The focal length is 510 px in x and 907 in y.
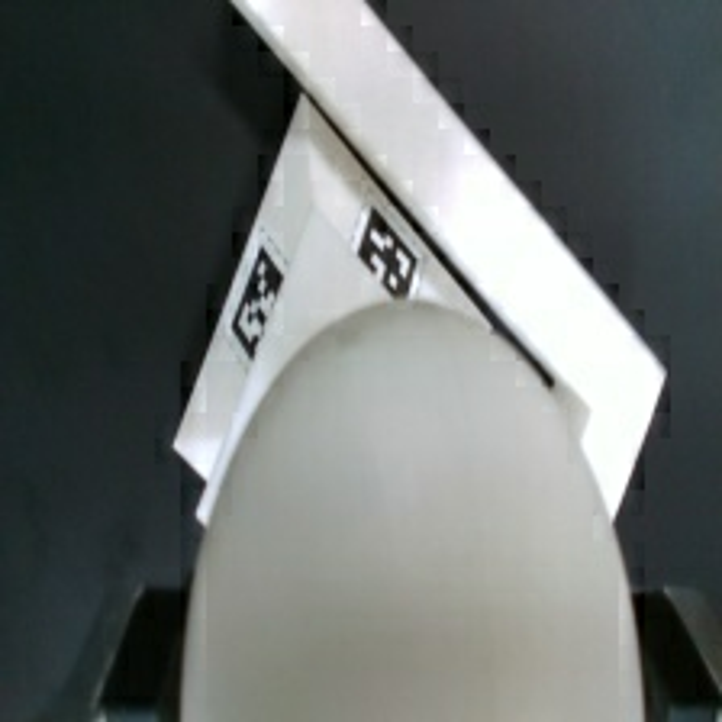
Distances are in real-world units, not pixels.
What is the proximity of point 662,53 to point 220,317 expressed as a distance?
17.2 centimetres

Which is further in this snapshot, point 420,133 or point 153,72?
point 153,72

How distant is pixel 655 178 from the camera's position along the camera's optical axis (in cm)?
19.7

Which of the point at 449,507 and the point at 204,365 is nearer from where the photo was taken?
the point at 449,507

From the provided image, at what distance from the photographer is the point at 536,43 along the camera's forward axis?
18.9 cm

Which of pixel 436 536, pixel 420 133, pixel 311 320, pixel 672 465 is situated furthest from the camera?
pixel 672 465

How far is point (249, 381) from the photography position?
128 mm

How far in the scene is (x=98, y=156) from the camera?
0.595ft

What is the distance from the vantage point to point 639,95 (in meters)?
0.193

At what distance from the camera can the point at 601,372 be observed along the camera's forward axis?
0.170 m

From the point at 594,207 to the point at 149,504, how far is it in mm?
181

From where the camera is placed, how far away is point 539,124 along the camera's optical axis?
0.629 feet

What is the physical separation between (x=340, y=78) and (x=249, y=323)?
0.055 m

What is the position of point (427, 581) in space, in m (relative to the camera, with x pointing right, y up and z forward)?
(0.008, -0.016, 0.066)

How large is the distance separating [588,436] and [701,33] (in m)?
0.102

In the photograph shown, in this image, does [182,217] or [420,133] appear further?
[182,217]

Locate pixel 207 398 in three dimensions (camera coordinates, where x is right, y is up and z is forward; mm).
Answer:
(-54, -8, 174)

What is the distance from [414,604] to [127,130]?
0.160m

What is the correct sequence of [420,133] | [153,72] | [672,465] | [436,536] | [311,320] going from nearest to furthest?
[436,536] < [311,320] < [420,133] < [153,72] < [672,465]

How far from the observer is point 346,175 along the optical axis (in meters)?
0.173

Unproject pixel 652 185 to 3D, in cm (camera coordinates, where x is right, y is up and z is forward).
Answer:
(11.0, 3.7, 19.7)

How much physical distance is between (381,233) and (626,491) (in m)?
0.119

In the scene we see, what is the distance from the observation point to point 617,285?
199mm
